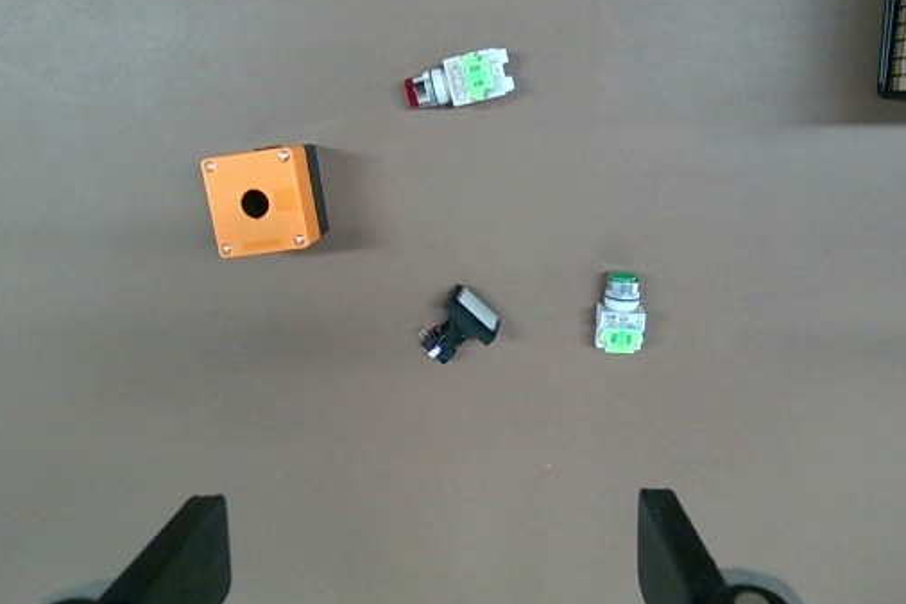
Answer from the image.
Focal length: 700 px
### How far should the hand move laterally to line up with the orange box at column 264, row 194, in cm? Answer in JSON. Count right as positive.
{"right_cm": -15.5}

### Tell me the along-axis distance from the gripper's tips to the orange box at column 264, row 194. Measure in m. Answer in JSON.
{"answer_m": 0.367}

